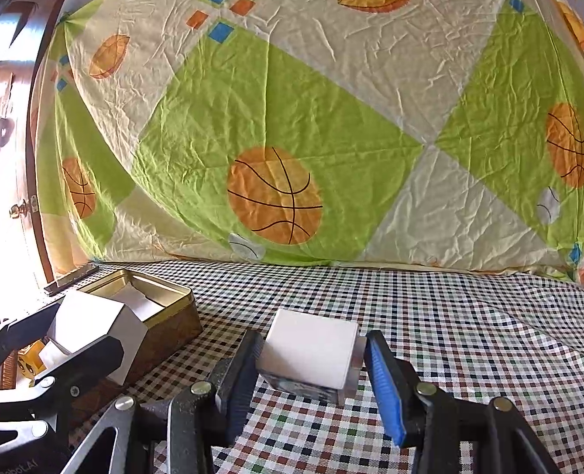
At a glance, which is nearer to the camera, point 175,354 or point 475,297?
point 175,354

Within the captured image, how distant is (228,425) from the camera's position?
6.1cm

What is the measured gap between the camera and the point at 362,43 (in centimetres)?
32.1

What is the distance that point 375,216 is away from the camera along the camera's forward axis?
389 millimetres

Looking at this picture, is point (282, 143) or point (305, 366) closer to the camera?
point (305, 366)

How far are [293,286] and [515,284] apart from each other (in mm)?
362

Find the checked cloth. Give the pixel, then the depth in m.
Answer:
(462, 316), 0.274 m

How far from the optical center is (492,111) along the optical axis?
0.30m

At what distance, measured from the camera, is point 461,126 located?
0.32 m

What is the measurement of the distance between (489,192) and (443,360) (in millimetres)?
280

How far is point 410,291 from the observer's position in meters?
0.35

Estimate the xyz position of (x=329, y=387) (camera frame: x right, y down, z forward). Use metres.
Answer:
(0.013, 0.056, 0.087)

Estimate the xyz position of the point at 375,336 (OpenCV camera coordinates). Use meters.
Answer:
(0.035, 0.041, 0.102)

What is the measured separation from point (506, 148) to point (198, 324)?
1.670 ft

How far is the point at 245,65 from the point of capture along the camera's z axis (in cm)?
36.4

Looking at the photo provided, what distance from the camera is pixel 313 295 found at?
1.184ft

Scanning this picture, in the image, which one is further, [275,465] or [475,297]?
[475,297]

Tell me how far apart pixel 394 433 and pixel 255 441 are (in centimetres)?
13.7
